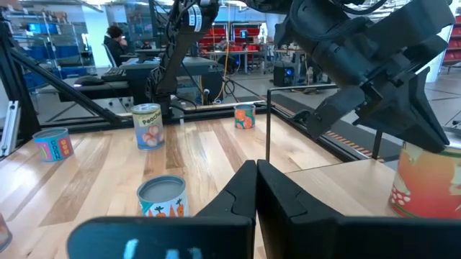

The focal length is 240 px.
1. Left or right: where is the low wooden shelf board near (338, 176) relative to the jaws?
right
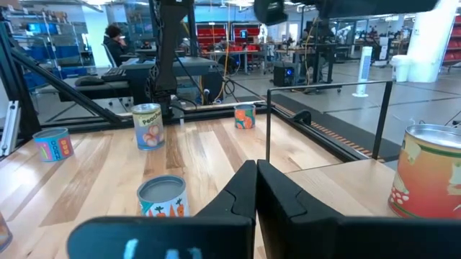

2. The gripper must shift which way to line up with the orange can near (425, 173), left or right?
right
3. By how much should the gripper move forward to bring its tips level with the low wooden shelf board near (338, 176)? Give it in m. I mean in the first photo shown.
0.201
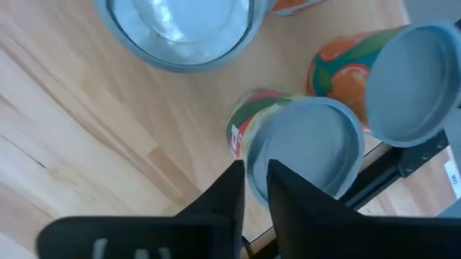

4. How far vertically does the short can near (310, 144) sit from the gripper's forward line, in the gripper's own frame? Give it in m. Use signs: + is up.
0.004
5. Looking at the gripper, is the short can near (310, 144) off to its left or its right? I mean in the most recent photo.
right
